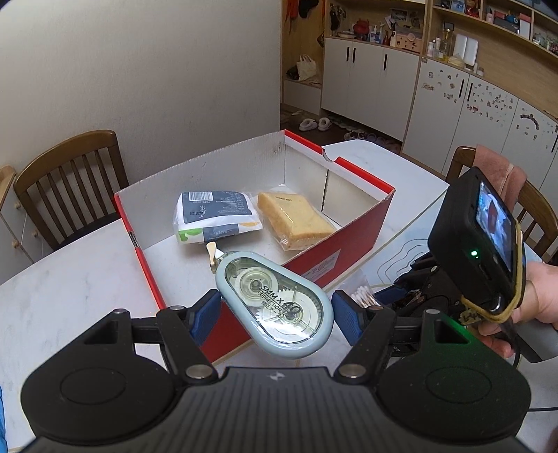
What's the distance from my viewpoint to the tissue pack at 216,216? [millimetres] 327 millimetres.
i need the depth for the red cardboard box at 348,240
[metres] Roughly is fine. 0.27 metres.
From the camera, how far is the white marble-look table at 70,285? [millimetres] 300 millimetres.
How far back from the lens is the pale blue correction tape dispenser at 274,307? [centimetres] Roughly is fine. 14 centimetres.
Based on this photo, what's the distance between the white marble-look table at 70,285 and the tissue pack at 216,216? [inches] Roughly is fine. 10 inches.
